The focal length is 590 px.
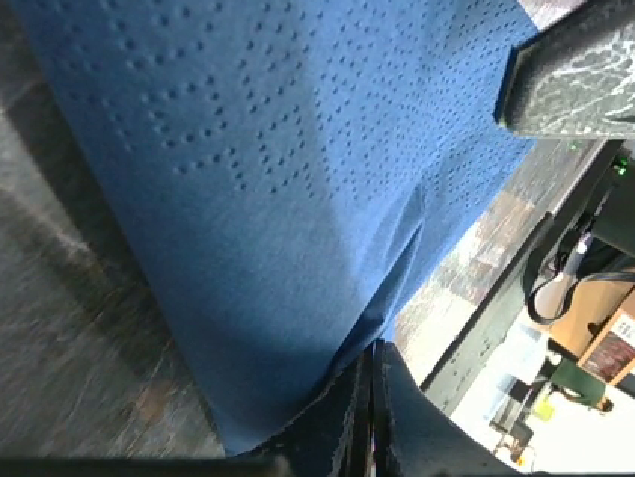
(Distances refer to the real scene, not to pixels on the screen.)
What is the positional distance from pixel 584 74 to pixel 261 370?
6.6cm

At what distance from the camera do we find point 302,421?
3.73 inches

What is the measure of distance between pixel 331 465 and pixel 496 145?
3.15 inches

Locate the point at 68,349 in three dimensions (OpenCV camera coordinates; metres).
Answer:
(-0.033, 0.015, 0.081)

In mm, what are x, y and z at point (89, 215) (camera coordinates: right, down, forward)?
(-27, -3, 73)

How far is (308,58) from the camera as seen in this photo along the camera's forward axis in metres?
0.064

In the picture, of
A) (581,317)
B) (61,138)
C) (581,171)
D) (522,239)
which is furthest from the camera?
(581,317)

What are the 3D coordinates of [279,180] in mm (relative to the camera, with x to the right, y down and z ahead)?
(-4, -7, 70)

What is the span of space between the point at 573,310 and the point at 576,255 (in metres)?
0.360

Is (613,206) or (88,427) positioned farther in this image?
(613,206)

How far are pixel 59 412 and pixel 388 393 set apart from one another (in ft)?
0.178

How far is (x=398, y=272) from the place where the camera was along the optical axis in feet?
0.378

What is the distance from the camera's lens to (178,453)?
0.120 meters

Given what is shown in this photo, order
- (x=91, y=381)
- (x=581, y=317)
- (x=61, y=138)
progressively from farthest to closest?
(x=581, y=317), (x=91, y=381), (x=61, y=138)

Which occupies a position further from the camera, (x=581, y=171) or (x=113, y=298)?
(x=581, y=171)

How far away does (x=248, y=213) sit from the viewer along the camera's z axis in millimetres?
70

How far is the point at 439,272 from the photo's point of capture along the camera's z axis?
8.26 inches

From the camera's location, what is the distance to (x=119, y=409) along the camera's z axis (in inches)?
3.80

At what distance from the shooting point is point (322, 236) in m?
0.083

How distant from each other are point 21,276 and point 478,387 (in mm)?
447

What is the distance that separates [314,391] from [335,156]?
0.055 metres

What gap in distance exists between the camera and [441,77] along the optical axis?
9.0 cm
